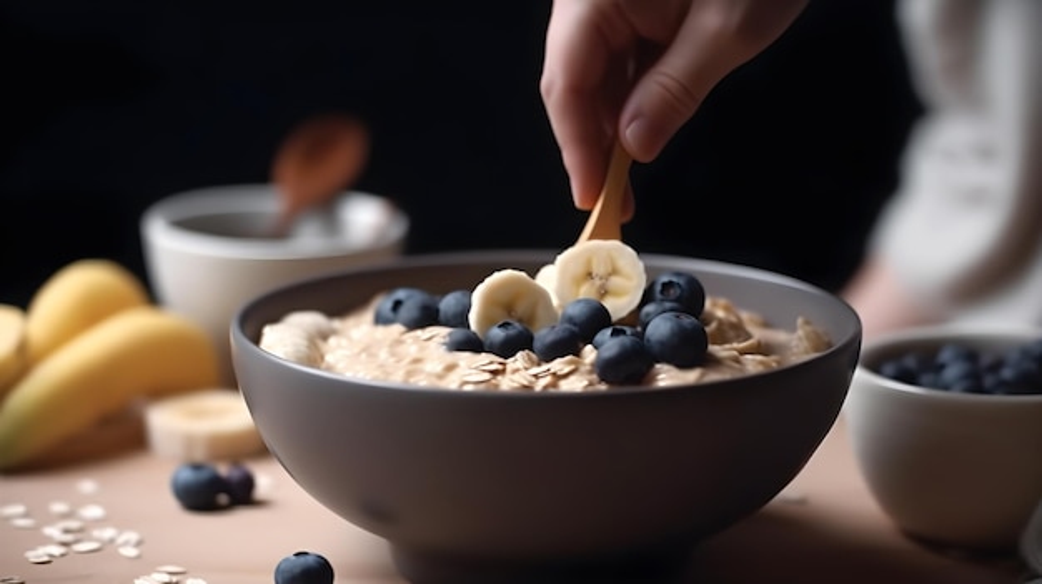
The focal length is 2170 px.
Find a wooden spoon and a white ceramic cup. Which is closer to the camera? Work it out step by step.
Wooden spoon: at (317, 165), depth ≈ 79.1 cm
White ceramic cup: at (247, 252), depth ≈ 71.6 cm
Comparison: 71.6 < 79.1
Closer: white ceramic cup
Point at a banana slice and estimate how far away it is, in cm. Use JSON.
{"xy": [202, 426], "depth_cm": 65.6}
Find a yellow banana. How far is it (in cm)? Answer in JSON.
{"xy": [79, 303], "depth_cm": 69.7}
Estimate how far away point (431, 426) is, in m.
0.51
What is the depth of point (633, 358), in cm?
52.7
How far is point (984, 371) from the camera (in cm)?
59.2
